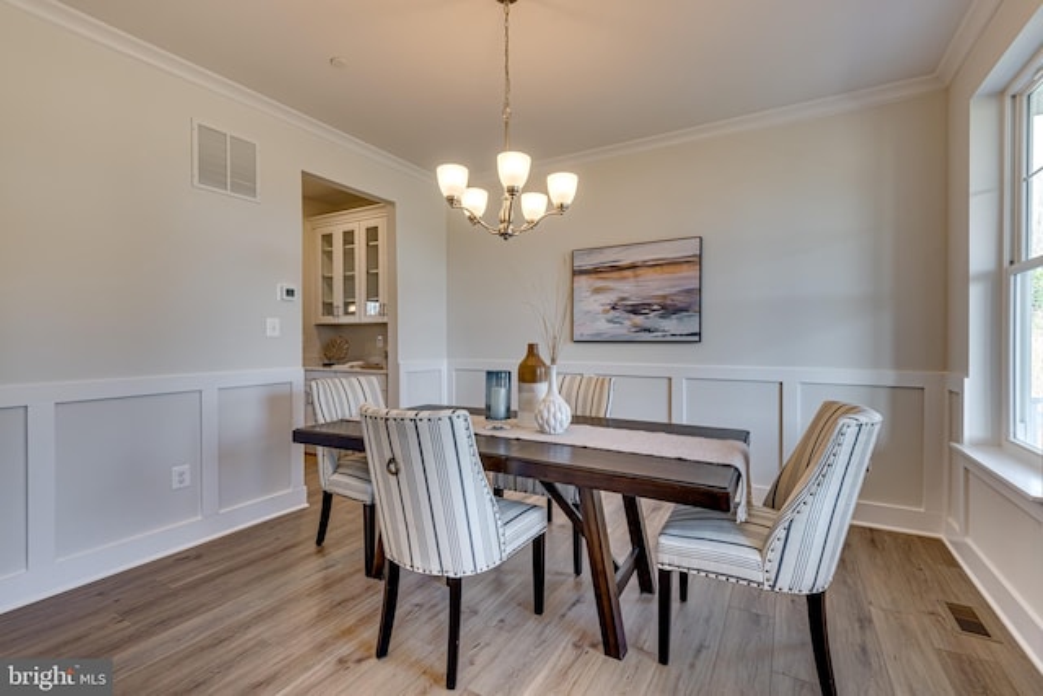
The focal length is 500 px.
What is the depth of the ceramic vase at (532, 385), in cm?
230.7
